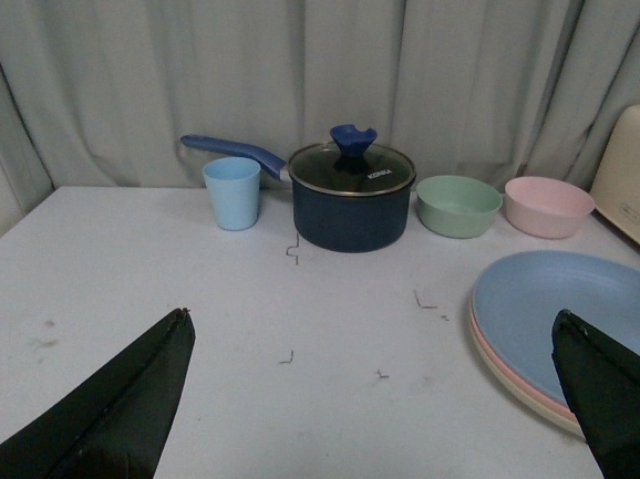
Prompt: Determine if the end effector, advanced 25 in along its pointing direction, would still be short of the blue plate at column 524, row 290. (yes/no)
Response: No.

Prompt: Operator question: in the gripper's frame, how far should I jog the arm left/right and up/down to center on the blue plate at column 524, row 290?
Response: To line the gripper up with the blue plate at column 524, row 290 in its own frame, it should move 21.7 cm right and 24.5 cm down.

